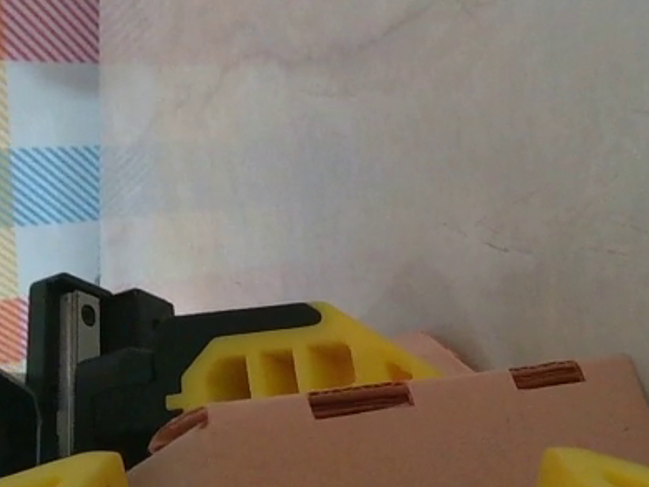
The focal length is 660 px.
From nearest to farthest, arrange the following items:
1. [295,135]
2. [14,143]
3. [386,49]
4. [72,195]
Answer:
[386,49]
[295,135]
[14,143]
[72,195]

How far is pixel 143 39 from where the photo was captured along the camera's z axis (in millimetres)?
462

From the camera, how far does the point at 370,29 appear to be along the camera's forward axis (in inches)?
8.84

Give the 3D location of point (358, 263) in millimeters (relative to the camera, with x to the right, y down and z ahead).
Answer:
(13, 7, 246)

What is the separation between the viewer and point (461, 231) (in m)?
0.194

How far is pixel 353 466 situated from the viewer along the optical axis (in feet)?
0.356

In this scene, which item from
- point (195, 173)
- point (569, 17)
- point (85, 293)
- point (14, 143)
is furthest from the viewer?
point (14, 143)

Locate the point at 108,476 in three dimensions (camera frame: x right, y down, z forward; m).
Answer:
(-0.029, 0.031, 0.087)

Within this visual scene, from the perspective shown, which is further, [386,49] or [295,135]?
[295,135]

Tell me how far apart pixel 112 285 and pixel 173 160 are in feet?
0.816

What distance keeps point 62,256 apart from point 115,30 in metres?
0.296

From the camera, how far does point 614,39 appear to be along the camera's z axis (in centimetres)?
14.4

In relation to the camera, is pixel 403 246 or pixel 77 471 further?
pixel 403 246

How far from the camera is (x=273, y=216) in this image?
0.305 m

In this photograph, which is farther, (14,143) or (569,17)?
(14,143)

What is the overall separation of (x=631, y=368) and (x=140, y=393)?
111mm

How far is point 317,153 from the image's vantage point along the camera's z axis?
264 millimetres

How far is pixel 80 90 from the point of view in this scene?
0.655 m

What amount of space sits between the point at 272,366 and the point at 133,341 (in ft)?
0.168

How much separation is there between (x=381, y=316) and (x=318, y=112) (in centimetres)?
8.5

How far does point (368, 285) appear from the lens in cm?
24.1

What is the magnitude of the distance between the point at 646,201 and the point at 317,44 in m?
0.152

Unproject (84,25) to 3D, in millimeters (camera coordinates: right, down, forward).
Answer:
(-235, -213, 632)
